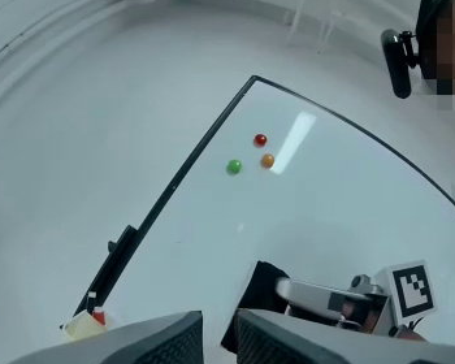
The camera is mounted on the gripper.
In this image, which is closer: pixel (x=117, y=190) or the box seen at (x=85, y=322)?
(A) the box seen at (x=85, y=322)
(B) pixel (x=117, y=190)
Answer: A
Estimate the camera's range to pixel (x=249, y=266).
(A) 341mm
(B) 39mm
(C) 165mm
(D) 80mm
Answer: A
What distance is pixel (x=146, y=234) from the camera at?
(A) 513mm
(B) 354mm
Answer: B
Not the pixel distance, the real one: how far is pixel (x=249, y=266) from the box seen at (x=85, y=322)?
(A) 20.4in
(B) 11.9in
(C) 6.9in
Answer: B
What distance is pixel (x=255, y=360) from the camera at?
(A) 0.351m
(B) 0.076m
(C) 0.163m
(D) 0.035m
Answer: B
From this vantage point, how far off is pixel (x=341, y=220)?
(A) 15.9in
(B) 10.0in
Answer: A
